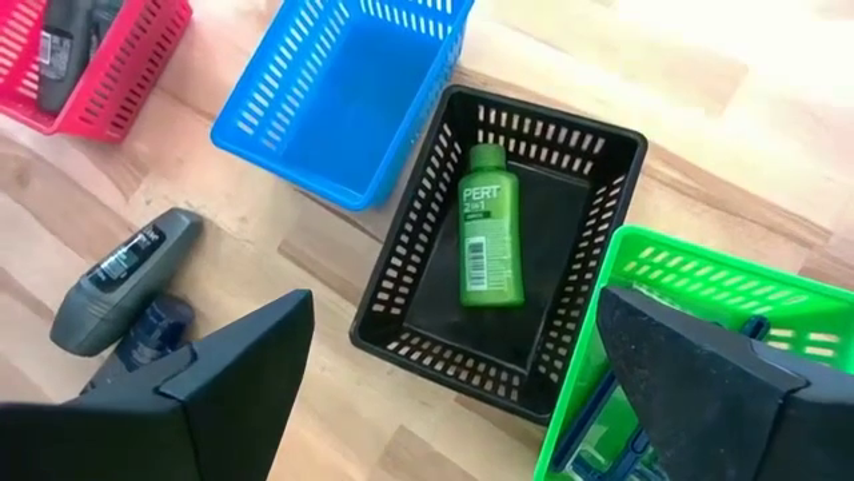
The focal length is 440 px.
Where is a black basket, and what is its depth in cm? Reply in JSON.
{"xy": [567, 247], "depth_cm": 26.9}
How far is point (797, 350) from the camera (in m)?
0.220
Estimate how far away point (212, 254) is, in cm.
30.5
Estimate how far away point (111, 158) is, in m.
0.337
